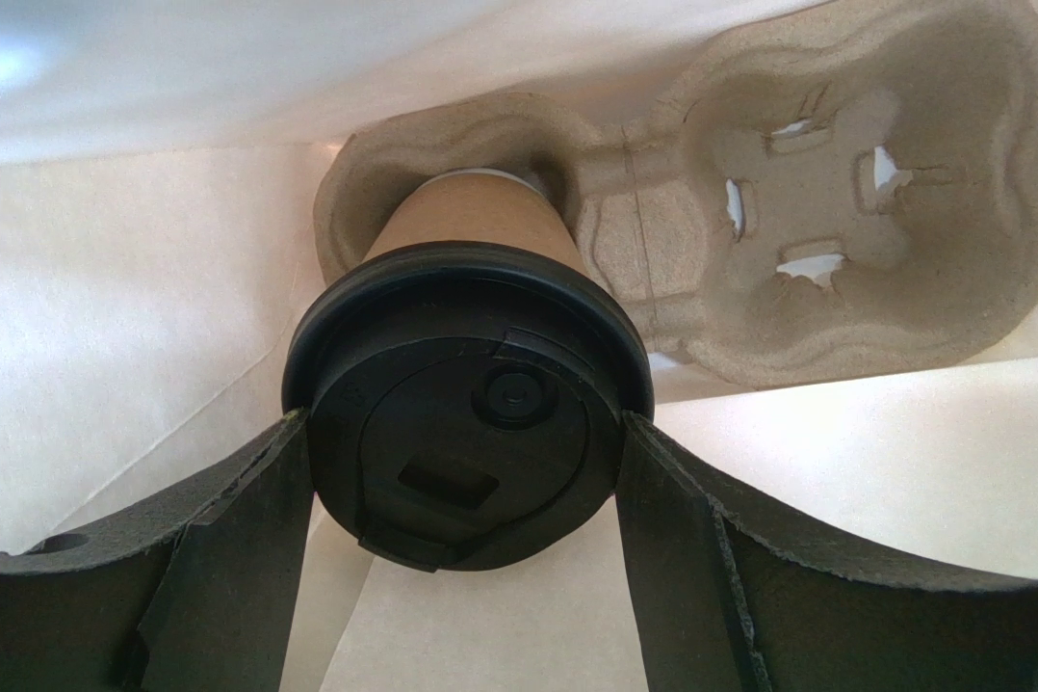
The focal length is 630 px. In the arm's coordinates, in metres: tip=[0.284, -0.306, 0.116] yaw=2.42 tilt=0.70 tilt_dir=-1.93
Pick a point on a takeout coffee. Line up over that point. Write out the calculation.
Takeout coffee: at (469, 417)
Spot straight below the gripper: (468, 430)
Error right in the image ≈ 0.003 m
Error up in the image ≈ 0.008 m
Image right, in the arm's axes = (cos(yaw), sin(yaw)) = (cos(2.42), sin(2.42)) = (-0.751, 0.661)
Image up, in the arm's axes = (-sin(yaw), cos(yaw)) = (-0.661, -0.751)
Move = error right × image right + error up × image up = 0.003 × (-0.751, 0.661) + 0.008 × (-0.661, -0.751) = (-0.008, -0.004) m
Target = tip + move = (0.284, -0.306) + (-0.008, -0.004) = (0.276, -0.310) m
Length of the move = √((-0.008)² + (-0.004)²) = 0.009 m
Lined up already (within 0.02 m)? 0.009 < 0.02, so yes
